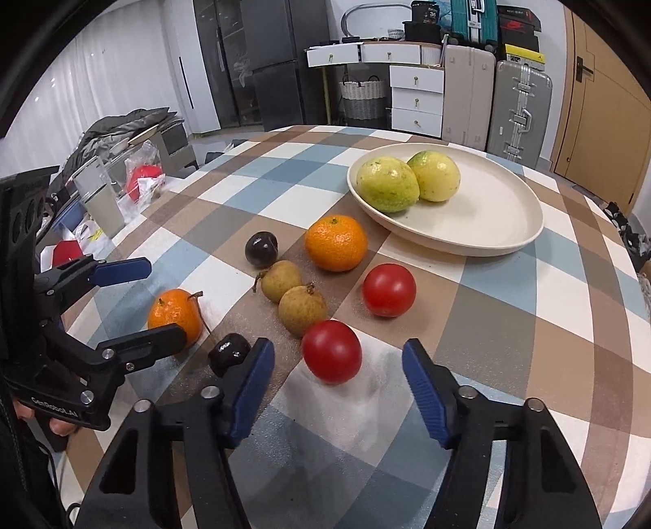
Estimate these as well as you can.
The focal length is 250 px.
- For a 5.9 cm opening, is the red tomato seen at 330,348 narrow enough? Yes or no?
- yes
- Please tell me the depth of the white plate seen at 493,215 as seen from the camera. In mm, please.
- 201 mm
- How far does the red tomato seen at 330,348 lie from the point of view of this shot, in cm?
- 11 cm
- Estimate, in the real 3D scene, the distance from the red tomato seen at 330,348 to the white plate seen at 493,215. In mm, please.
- 201 mm
